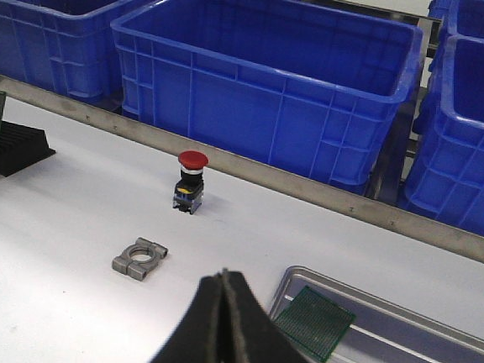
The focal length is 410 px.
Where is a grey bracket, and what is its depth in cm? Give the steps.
Pixel: (153, 252)
Edge pixels: (123, 274), (154, 243)
Apparent span = √((154 - 123)² + (274 - 243)²) = 44 px
Actual span ≈ 5.0 cm
Distance = focal length × actual span / apparent span = 410 × 5.0 / 44 = 46.6 cm
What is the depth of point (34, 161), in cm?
60.1
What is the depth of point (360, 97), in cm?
50.6
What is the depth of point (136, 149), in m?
0.677
